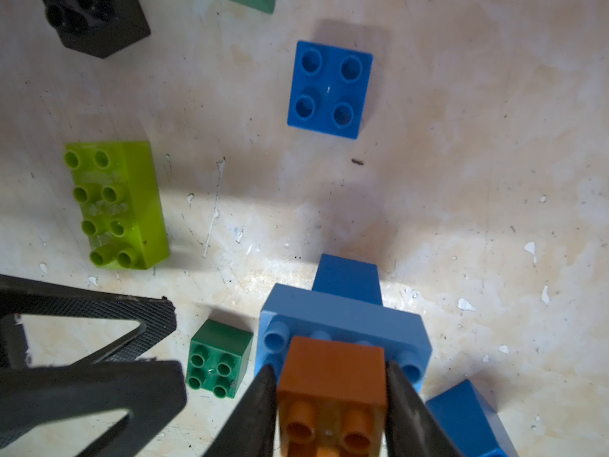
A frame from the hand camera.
Along where the gripper points, the separation between its tips and the square blue base brick at pixel (x=330, y=77) is 2.5 inches.
In the left-right direction, the lime oblong brick at pixel (x=111, y=169) is displaced from the claw by 4.2 inches to the left.
The square orange-brown brick at pixel (x=333, y=388) appears at a camera distance of 3.0 inches.
Looking down the gripper's axis, the fingertips are behind the dark green square brick at pixel (x=221, y=344) by 2.0 inches.
